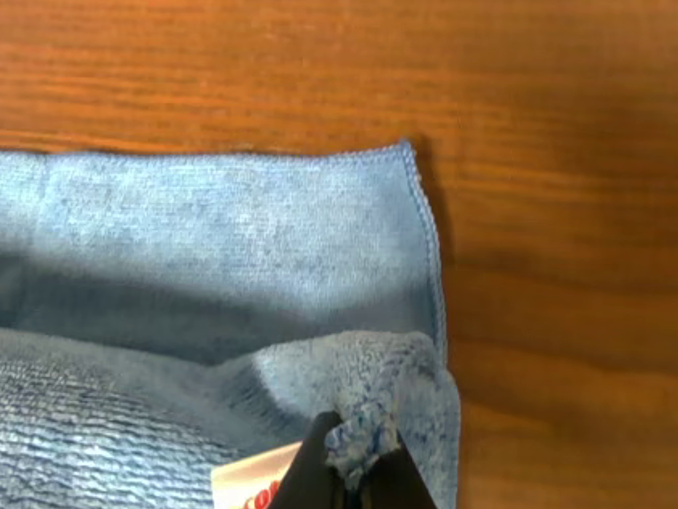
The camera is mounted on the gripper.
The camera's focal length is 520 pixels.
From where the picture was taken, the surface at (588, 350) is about 16.5 cm away.
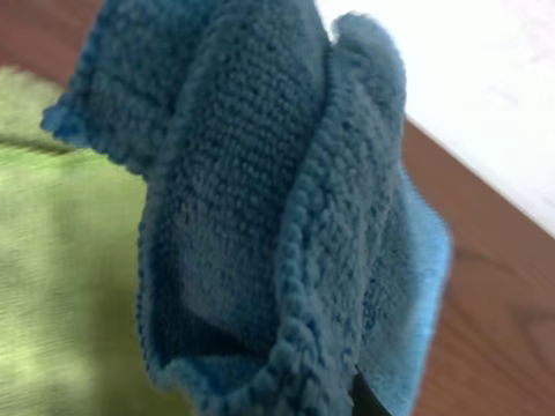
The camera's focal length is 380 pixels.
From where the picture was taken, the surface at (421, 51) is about 29.5 cm away.
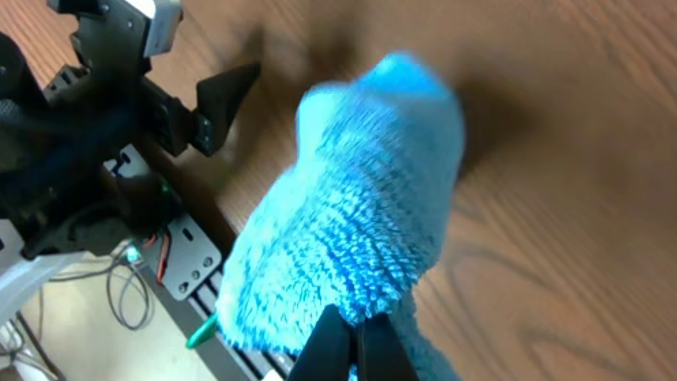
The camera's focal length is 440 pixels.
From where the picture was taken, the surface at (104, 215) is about 34.7 cm away.
